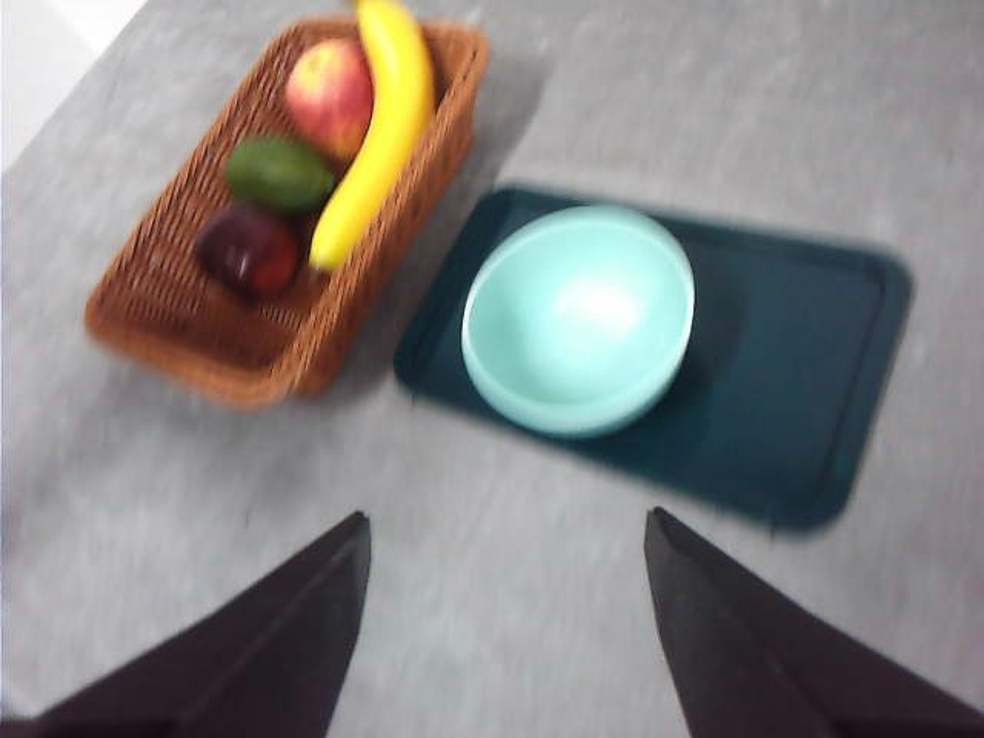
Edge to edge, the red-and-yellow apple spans 6.3 centimeters.
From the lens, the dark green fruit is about 47.5 centimeters away.
